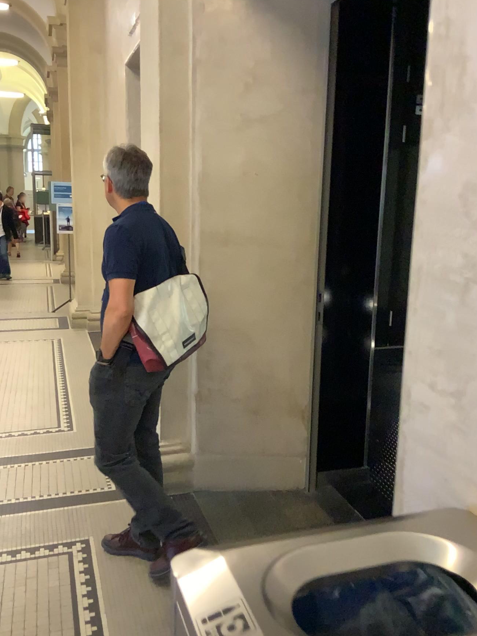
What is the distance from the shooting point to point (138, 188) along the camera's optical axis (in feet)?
7.61

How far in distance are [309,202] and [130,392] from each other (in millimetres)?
1356

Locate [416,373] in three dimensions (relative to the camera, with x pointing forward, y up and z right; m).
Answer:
(1.26, -0.12, 0.38)

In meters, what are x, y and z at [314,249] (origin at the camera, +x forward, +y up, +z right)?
(3.03, 0.35, 0.39)

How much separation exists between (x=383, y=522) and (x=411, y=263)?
1.82 feet

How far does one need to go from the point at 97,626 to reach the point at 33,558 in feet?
1.85

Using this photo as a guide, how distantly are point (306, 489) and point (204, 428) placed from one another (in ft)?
2.20

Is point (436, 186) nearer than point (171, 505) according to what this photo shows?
Yes

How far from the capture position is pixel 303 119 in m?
2.91

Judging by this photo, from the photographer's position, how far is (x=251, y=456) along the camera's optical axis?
325 cm

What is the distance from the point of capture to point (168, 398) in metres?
3.16

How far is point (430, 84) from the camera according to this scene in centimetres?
116

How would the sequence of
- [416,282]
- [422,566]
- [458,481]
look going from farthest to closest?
1. [416,282]
2. [458,481]
3. [422,566]

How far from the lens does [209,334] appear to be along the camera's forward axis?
10.1 ft

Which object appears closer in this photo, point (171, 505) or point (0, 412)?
point (171, 505)

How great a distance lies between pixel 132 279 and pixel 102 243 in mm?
204

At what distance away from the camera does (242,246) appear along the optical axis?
3.02m

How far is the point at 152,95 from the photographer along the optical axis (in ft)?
9.73

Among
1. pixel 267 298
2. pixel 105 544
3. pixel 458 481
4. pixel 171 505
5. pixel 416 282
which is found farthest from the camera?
pixel 267 298

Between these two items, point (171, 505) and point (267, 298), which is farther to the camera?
point (267, 298)

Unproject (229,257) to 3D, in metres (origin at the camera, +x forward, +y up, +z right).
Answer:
(3.03, 0.31, -0.05)

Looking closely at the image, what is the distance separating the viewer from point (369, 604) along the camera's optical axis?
985 millimetres

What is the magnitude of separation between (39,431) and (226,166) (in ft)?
7.39
